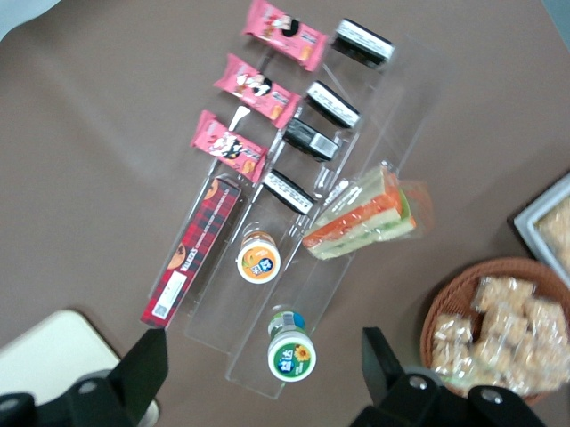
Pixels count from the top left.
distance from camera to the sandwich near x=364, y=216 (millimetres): 376
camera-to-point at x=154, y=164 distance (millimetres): 573
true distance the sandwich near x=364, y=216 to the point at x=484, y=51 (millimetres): 436
